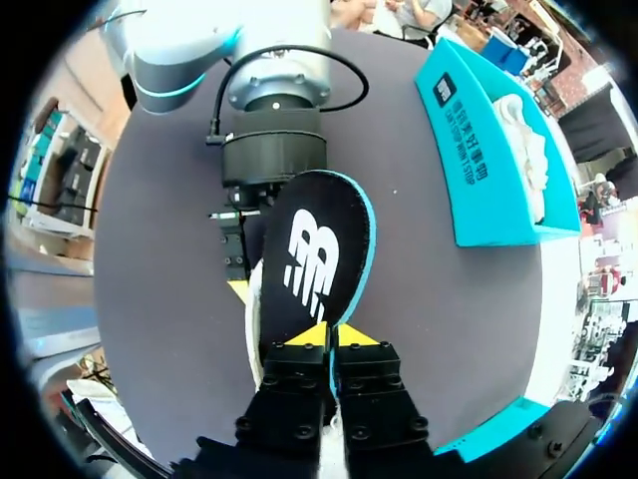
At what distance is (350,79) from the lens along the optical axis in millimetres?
302

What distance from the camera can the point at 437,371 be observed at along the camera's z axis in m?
0.251

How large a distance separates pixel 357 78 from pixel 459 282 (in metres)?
0.403

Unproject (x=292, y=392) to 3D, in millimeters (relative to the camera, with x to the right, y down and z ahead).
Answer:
(-15, 54, 62)

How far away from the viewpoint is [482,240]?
23.4 cm

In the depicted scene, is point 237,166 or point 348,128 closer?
point 237,166

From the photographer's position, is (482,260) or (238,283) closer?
(238,283)

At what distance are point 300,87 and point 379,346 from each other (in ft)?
0.610

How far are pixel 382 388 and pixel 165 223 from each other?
0.315 meters

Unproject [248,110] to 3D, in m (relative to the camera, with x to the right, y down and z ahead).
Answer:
(-0.071, -0.115, 0.141)

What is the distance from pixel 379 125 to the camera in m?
0.292

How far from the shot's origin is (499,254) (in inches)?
11.65

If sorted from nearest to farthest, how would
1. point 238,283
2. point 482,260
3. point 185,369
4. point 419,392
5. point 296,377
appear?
1. point 296,377
2. point 238,283
3. point 185,369
4. point 419,392
5. point 482,260

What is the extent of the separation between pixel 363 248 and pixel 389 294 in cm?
18.0

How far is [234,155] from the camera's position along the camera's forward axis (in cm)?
12.1

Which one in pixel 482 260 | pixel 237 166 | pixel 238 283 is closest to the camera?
pixel 237 166

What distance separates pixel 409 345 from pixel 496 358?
23.0cm

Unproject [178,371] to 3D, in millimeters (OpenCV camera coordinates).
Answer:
(-223, 183, 201)

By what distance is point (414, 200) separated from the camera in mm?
281

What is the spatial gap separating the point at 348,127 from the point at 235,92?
194 mm

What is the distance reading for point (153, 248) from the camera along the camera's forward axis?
22.0cm

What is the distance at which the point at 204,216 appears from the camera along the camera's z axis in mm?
238

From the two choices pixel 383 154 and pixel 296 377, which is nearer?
pixel 296 377
